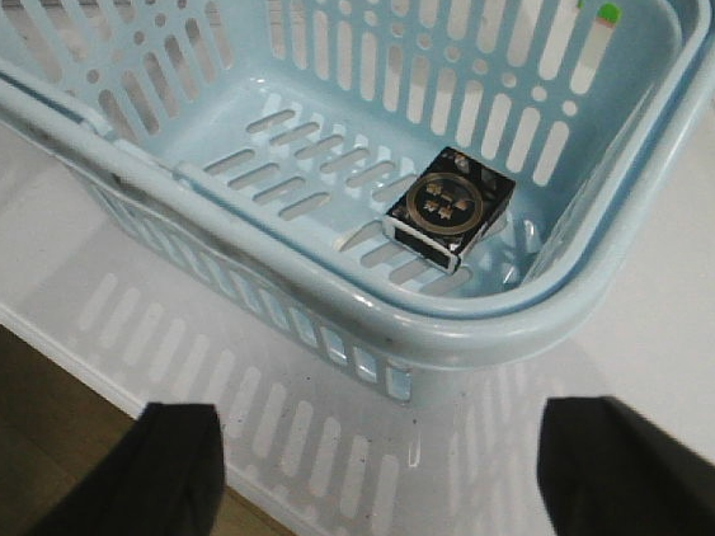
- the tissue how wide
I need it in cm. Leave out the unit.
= 7.4
